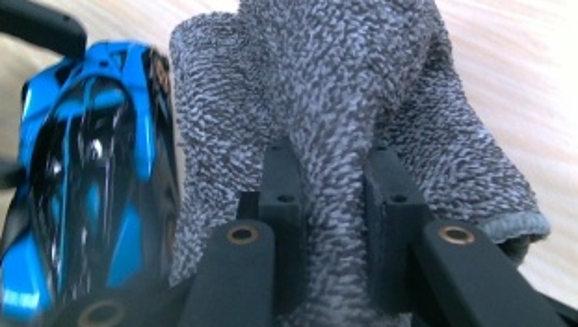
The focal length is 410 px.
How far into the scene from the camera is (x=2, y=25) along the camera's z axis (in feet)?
0.607

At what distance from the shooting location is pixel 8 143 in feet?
0.694

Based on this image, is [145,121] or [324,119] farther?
[145,121]

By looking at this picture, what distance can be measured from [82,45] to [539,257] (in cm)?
22.2

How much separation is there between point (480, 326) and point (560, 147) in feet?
0.512

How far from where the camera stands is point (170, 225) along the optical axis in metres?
0.157

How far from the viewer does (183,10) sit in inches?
9.49

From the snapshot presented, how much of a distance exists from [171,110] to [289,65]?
0.119 m

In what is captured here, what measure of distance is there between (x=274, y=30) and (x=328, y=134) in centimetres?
3.3

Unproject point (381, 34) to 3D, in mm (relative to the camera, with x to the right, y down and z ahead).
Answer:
(19, -26, 80)

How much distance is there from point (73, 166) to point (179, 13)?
123 millimetres

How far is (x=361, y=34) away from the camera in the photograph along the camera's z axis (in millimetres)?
80

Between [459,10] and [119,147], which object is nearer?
[119,147]

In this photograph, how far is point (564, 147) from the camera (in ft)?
0.558

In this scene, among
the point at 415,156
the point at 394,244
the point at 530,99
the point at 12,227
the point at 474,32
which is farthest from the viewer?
the point at 474,32

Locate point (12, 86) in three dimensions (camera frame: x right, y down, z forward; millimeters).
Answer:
(-160, -45, 231)

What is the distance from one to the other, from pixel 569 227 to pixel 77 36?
0.229 metres

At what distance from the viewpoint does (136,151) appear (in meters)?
0.167

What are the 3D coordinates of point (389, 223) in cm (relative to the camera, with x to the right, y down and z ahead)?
(1.6, 0.9, 6.4)

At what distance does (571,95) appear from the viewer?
18.1 cm

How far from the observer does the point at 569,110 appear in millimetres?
178

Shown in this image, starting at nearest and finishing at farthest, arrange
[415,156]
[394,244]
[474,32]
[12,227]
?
1. [394,244]
2. [415,156]
3. [12,227]
4. [474,32]
